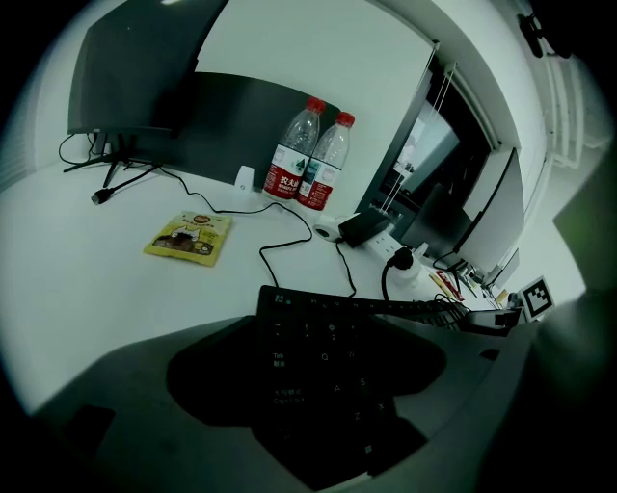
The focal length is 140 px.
Can you tell how far the spot at x=360, y=201 is from the camera? [cm] Tell me briefly.
About 63.7 cm from the camera.

Tell me the distance from the viewpoint to the flat yellow packet. [cm] Tell me briefly.
Maybe 13.8 cm.

